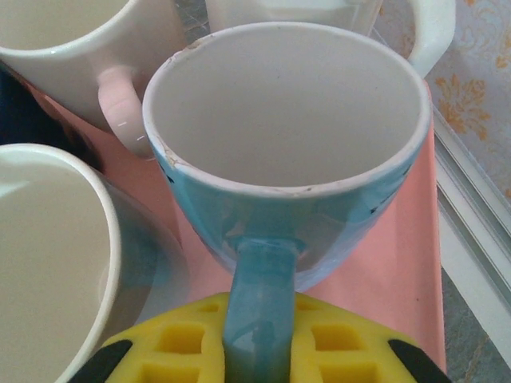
- Which side of the handle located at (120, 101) would you tap to send it toward the middle of the picture, right or left?
- left
- If the camera were rotated 180 degrees about its viewing axis, would the handle appear to the right of the gripper?
- yes
